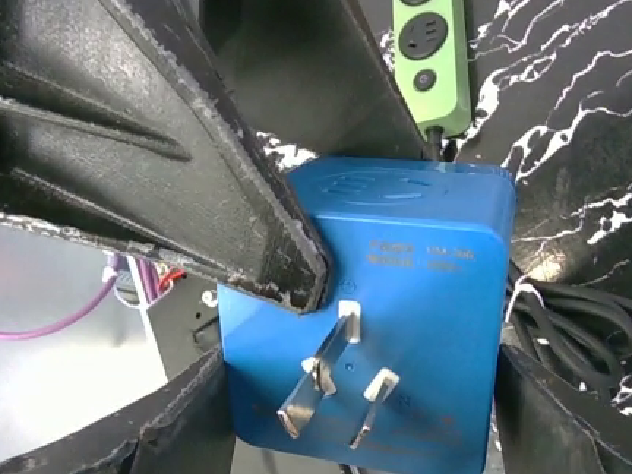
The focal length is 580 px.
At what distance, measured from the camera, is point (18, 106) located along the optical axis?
10.5 centimetres

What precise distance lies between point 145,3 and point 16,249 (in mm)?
642

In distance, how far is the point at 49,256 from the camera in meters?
0.624

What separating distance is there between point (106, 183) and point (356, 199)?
48 millimetres

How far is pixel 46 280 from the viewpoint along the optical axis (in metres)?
0.617

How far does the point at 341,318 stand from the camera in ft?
0.370

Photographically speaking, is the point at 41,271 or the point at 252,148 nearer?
the point at 252,148

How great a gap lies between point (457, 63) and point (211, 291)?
10.15 inches

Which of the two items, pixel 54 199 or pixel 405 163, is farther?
pixel 405 163

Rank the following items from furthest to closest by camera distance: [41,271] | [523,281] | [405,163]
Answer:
1. [41,271]
2. [523,281]
3. [405,163]

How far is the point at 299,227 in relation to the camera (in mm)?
105

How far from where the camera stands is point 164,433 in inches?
3.62

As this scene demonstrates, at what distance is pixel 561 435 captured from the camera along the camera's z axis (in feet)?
0.290

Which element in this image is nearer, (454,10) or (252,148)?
(252,148)

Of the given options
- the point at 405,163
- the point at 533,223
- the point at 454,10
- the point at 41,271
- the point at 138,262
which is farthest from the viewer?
the point at 41,271

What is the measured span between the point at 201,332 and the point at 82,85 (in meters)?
0.390

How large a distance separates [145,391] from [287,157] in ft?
0.771

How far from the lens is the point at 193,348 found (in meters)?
0.478

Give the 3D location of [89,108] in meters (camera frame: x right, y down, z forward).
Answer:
(-0.039, -0.022, 0.106)

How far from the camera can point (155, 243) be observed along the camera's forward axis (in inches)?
4.51

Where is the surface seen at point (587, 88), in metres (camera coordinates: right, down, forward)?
(0.177, -0.097, 0.366)

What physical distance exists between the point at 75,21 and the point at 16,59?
0.016 metres

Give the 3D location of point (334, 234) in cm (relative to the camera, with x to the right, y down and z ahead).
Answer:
(0.4, 0.0, 11.0)
